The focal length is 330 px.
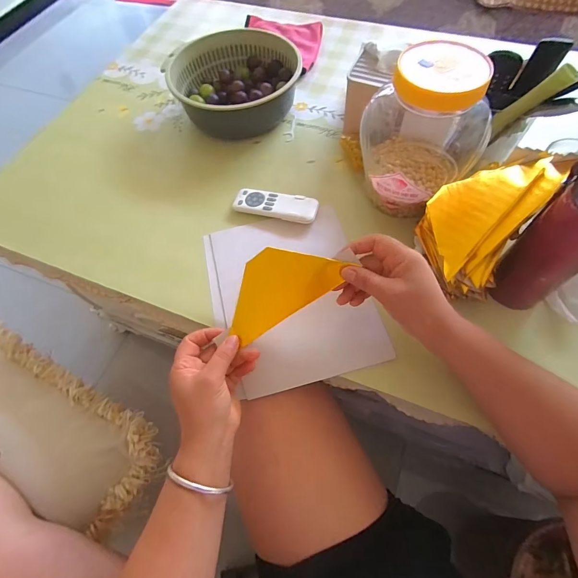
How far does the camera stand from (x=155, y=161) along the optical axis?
57.0cm

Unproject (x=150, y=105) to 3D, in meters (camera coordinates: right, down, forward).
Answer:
(-0.272, -0.361, 0.655)

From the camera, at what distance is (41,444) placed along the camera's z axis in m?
0.514

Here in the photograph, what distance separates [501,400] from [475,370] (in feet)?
0.112

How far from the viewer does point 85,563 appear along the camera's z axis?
43.0cm

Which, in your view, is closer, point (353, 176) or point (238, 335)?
point (238, 335)

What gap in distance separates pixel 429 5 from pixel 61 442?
1.424 metres

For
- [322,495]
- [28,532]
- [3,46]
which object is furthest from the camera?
[3,46]

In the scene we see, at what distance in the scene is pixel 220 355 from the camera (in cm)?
36.0

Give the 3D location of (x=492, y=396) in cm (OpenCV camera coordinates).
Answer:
(19.4, 10.2, 31.8)

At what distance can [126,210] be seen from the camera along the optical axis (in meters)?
0.523

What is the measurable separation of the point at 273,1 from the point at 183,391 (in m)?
1.338

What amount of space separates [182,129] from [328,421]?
55.8 centimetres

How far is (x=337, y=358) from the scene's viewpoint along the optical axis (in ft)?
1.387

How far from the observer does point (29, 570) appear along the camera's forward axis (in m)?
0.397

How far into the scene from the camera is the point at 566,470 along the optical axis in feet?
0.941

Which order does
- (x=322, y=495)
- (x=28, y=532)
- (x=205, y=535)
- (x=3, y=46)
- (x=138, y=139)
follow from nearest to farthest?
(x=205, y=535)
(x=322, y=495)
(x=28, y=532)
(x=138, y=139)
(x=3, y=46)

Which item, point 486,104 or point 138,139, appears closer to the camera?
point 486,104

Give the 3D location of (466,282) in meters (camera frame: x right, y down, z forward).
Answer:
(0.196, -0.007, 0.368)

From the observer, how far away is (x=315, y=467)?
393 millimetres

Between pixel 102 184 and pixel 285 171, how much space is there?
0.961ft

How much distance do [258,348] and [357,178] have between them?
1.023 feet

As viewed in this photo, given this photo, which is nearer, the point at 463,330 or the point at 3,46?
the point at 463,330
